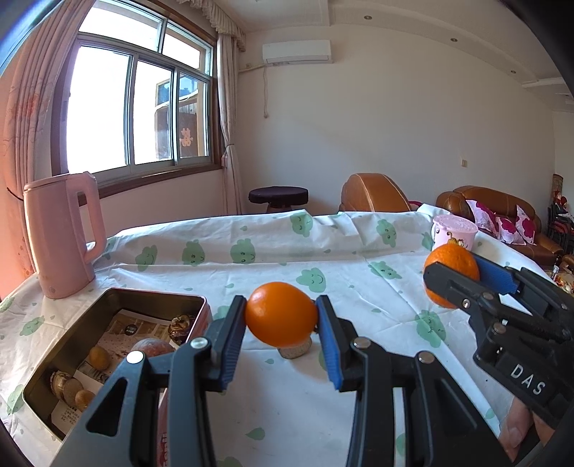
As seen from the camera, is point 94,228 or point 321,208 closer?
point 94,228

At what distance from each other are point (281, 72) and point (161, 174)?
1.856 m

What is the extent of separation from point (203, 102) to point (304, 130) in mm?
1160

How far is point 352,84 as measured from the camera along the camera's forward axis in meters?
1.904

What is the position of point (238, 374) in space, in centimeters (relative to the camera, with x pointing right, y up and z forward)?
(-3.9, -11.8, 17.4)

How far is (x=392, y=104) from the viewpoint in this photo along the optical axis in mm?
1889

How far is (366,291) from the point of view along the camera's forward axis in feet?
0.946

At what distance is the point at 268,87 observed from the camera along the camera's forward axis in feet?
6.848

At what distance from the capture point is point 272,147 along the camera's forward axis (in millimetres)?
2361

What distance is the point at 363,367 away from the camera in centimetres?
6.6

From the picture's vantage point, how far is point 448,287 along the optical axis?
0.097 meters

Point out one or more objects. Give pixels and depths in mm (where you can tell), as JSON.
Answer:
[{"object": "table", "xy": [359, 259], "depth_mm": 385}, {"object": "window", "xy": [140, 104]}, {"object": "metal tin", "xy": [118, 298], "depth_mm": 223}]

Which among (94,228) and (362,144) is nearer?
(94,228)

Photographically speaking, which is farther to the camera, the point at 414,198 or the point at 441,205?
the point at 414,198

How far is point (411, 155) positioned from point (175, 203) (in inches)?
98.96

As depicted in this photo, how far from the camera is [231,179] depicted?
88.31 inches

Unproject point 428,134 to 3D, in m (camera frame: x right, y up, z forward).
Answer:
(1.748, 1.314, 1.907)

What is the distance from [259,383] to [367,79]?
9.226 feet
